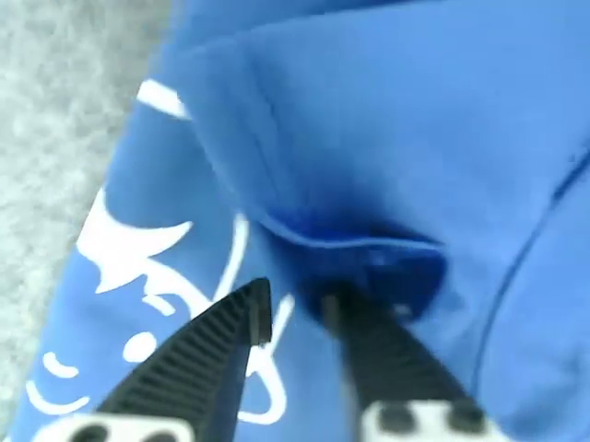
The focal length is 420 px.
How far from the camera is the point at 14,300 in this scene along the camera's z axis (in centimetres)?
14.6

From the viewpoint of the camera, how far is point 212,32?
11.0cm

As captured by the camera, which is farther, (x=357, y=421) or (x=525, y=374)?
(x=525, y=374)

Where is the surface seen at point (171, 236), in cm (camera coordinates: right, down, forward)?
(-3.8, 0.4, 12.8)

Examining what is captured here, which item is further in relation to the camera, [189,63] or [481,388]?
[481,388]

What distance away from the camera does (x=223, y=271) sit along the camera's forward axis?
0.419 ft

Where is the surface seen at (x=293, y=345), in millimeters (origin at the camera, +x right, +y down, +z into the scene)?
(0, 39, 132)

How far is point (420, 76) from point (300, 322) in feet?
0.256

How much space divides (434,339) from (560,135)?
0.222ft

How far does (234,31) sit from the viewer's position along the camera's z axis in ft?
0.359

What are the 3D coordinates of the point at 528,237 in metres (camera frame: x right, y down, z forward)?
(0.066, 0.004, 0.118)

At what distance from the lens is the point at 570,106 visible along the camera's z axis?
0.363 ft

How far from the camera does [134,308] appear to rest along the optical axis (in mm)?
135

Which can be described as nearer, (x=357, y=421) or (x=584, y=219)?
(x=357, y=421)

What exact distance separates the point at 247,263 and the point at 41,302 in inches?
3.11

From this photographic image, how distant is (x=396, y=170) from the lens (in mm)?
114

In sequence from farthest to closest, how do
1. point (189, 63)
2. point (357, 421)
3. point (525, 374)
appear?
point (525, 374) > point (189, 63) > point (357, 421)

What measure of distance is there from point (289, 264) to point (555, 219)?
0.249 feet

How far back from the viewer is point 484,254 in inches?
4.72

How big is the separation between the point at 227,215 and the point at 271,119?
0.030 metres

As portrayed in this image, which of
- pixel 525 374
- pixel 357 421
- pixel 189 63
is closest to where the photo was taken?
pixel 357 421

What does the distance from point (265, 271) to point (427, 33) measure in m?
0.078

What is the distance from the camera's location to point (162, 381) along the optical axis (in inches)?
3.43
